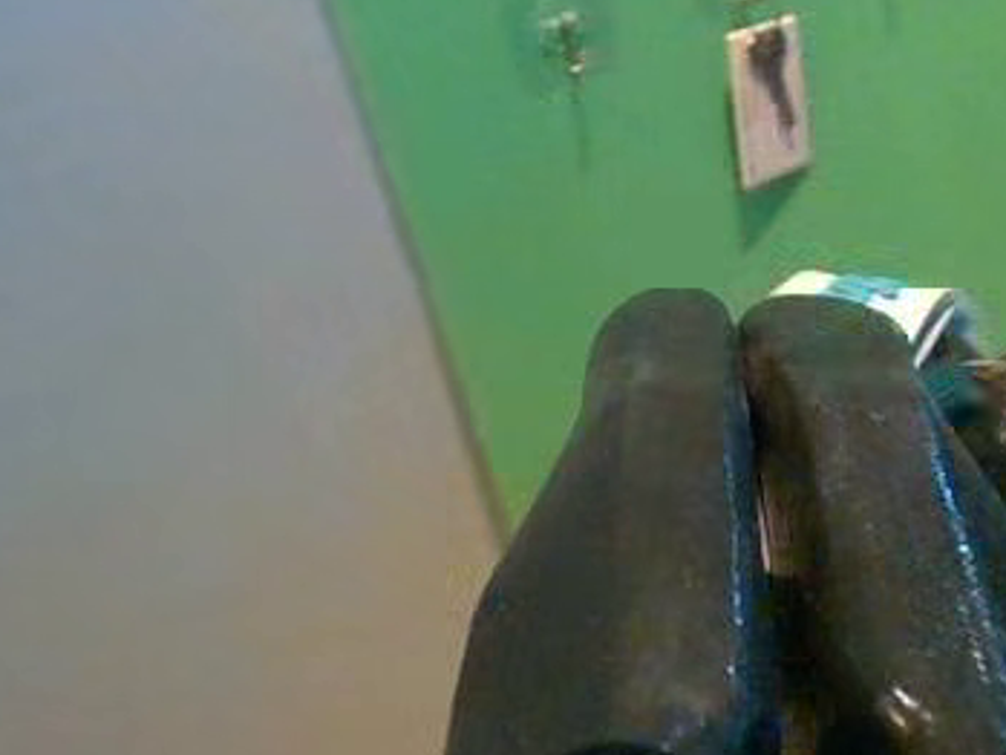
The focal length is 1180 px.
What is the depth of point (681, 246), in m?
0.61
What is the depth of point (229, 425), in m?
0.53
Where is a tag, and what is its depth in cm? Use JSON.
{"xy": [762, 53], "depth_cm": 58.0}
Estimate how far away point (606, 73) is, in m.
0.56
